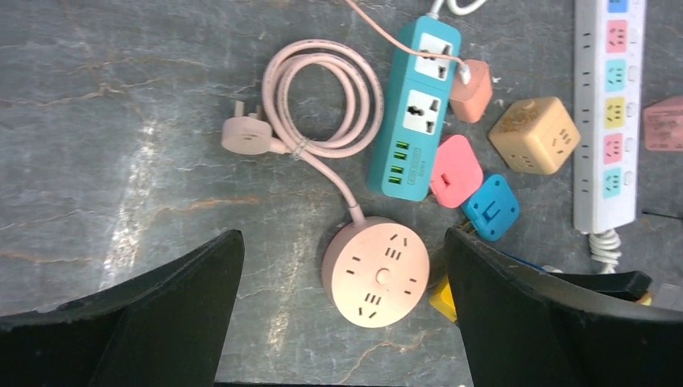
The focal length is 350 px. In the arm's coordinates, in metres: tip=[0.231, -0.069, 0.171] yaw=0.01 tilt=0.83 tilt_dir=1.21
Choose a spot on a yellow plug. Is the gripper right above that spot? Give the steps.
Yellow plug: at (442, 302)
Going straight down, the gripper lands at: (274, 195)
Offset right in the image ≈ 0.159 m
Offset up in the image ≈ -0.115 m
Image right, in the arm's axes = (cos(yaw), sin(yaw)) = (cos(0.01), sin(0.01)) = (1.000, 0.010)
Image up, in the arm's axes = (-sin(yaw), cos(yaw)) = (-0.010, 1.000)
Move = offset right · image right + offset up · image up = 0.159 · (1.000, 0.010) + (-0.115) · (-0.010, 1.000) = (0.160, -0.113) m
Goal = tip + move = (0.231, -0.069) + (0.160, -0.113) = (0.391, -0.182) m
Length of the move = √(0.160² + (-0.113)²) = 0.196 m
Lined up (within 0.02 m)? 0.196 ≥ 0.02, so no
